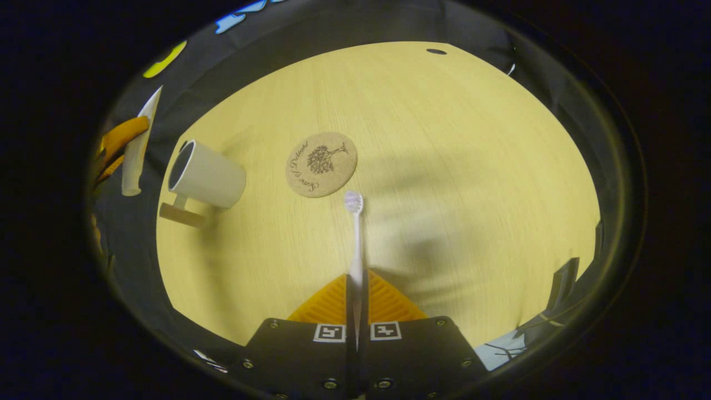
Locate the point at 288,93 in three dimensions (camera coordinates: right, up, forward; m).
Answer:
(-0.128, 0.291, 0.282)

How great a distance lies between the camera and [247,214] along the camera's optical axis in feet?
0.745

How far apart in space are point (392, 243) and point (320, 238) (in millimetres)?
76

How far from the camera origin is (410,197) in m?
0.178

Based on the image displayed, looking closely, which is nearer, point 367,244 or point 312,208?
point 367,244

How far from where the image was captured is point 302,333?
0.219ft

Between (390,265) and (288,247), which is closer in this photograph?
(390,265)

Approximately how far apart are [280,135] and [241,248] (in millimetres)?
200

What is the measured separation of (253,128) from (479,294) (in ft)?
1.473

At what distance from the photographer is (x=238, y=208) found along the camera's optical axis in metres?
0.234

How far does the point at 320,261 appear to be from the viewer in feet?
0.613

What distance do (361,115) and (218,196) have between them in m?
0.237

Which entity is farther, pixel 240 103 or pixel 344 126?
pixel 240 103

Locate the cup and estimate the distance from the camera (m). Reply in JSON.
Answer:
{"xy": [206, 176], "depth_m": 0.170}

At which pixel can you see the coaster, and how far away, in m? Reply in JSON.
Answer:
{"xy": [321, 165], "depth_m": 0.210}

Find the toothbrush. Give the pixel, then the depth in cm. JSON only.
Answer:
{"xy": [355, 238], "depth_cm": 17.1}

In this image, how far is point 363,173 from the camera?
19.7 cm

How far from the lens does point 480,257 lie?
14.6 cm

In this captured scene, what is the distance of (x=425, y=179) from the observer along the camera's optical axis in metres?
0.178

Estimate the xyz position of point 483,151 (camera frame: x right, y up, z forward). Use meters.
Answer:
(0.159, 0.089, 0.164)
